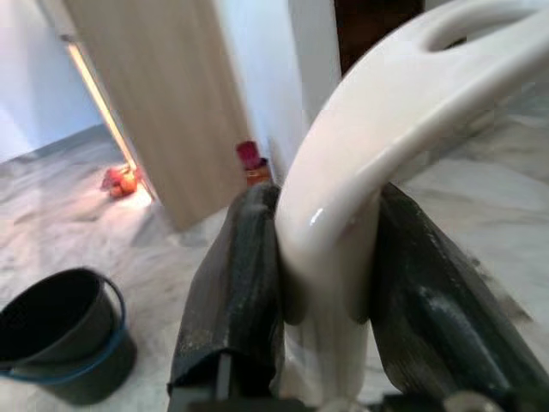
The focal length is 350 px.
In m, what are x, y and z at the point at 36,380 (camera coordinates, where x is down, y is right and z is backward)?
(0.423, -0.561, -0.819)

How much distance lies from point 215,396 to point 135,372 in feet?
3.447

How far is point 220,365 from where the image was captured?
81 mm

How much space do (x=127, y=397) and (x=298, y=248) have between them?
1.065 metres

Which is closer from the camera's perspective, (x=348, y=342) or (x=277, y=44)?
(x=348, y=342)

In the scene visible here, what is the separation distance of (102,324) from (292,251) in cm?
95.3

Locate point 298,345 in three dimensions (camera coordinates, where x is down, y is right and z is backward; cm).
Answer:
(3.4, 0.5, -8.1)

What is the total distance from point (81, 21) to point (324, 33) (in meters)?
0.684

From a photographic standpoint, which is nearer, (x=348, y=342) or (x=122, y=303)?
(x=348, y=342)

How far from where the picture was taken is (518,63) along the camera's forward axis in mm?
73

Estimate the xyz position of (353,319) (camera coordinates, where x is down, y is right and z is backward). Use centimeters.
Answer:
(2.6, 1.7, -7.6)

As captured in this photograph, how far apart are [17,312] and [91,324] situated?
0.793 feet

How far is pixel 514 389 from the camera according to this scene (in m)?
0.068

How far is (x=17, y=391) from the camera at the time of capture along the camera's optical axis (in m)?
0.997

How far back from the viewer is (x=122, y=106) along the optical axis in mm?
1139

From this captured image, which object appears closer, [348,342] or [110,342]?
[348,342]

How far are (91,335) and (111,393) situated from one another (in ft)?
0.679

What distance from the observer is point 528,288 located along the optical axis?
895 millimetres

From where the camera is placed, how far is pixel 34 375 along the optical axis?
2.671ft

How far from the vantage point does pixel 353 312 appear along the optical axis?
0.242 feet

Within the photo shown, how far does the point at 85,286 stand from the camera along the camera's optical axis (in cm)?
98.6
